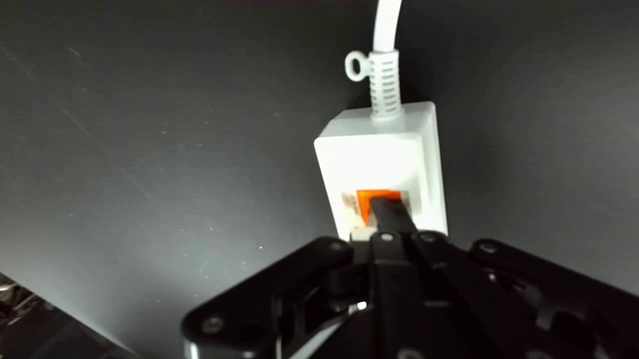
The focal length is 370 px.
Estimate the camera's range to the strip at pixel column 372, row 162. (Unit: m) approx. 0.160 meters
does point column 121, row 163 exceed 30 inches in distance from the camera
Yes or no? no
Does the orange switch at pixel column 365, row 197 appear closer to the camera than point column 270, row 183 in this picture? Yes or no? yes
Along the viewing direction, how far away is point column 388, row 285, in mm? approx. 93 millimeters
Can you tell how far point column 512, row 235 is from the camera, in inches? approx. 7.7 inches
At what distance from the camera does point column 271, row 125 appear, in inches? approx. 8.7 inches
